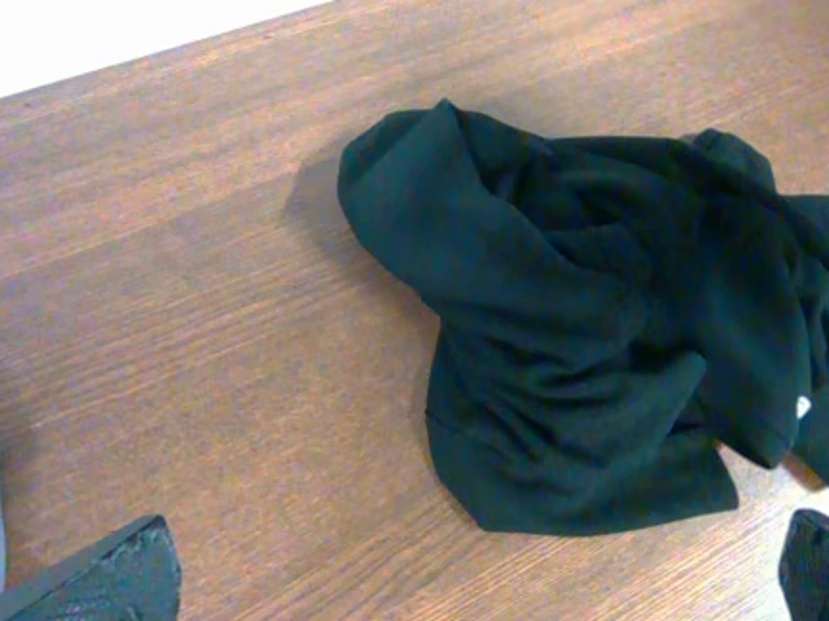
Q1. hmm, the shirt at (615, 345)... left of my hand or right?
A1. The shirt at (615, 345)? right.

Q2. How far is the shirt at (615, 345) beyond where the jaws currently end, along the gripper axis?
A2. Approximately 21.6 cm.

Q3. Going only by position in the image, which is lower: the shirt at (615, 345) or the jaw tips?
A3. The jaw tips are lower in the image.

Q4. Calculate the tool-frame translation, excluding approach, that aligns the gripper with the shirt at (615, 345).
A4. Move the gripper 6.8 cm to the right and 7.9 cm down.

